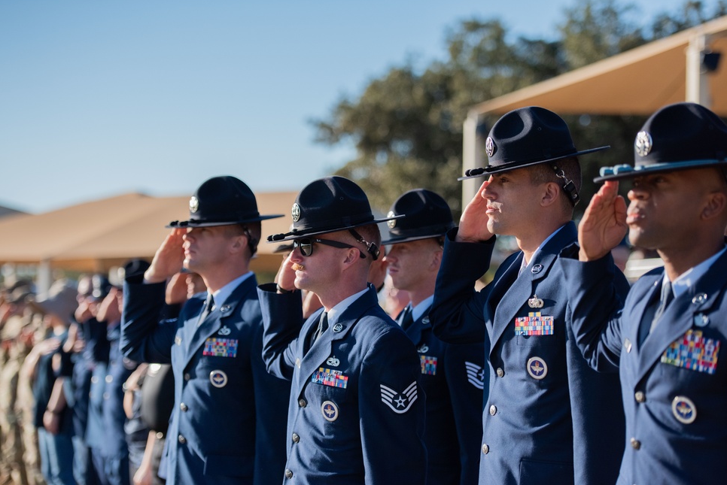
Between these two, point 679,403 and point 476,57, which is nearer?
point 679,403

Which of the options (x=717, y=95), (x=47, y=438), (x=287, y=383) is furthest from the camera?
(x=717, y=95)

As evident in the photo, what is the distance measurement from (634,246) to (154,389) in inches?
137

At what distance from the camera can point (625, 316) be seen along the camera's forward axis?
2378mm

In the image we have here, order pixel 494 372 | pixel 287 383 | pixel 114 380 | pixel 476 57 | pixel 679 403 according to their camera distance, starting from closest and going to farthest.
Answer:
pixel 679 403, pixel 494 372, pixel 287 383, pixel 114 380, pixel 476 57

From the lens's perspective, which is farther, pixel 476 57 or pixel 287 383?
pixel 476 57

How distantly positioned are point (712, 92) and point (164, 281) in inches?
295

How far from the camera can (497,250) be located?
1462 centimetres

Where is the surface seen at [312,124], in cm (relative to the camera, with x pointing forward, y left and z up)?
(2450, 157, 365)

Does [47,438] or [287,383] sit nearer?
[287,383]

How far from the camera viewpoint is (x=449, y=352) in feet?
11.9

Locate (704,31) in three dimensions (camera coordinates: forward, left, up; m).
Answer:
(6.96, -2.98, 1.85)

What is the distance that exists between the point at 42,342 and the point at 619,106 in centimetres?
791

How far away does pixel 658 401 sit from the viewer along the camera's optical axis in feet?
6.98

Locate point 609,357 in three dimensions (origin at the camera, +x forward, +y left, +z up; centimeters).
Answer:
(245, -76, -35)

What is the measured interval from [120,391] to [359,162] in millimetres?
17315

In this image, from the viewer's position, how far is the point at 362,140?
23.2m

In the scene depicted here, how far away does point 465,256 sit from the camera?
3264 mm

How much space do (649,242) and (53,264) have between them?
12.4 m

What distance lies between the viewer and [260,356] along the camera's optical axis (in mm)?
3855

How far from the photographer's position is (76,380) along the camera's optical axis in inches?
286

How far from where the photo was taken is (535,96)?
9.79m

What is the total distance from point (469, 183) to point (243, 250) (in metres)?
5.66
